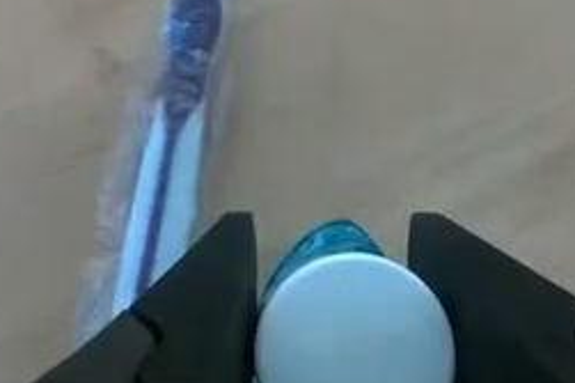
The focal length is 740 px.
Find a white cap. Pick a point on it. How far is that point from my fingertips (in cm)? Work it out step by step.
Where the fingertips would meet: pixel (332, 254), depth ≈ 11.0 cm
White cap: pixel (356, 361), depth ≈ 8.2 cm
Ahead = object depth - fingertip depth = 8.2 - 11.0 = -2.8 cm
Right of the fingertips ≈ 0.0 cm
Down from the fingertips ≈ 0.7 cm
Distance = sqrt(ahead^2 + right^2 + down^2) = sqrt((-2.8)^2 + 0.0^2 + 0.7^2) = 2.9 cm
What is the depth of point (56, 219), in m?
0.17
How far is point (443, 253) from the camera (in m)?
0.09
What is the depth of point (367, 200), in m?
0.18
